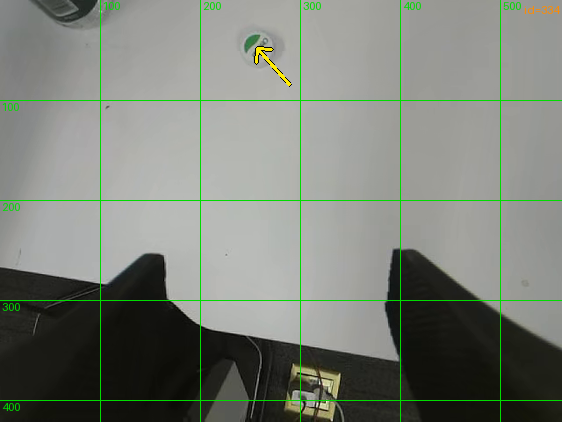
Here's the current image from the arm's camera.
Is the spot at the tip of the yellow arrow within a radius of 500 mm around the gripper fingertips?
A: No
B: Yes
B
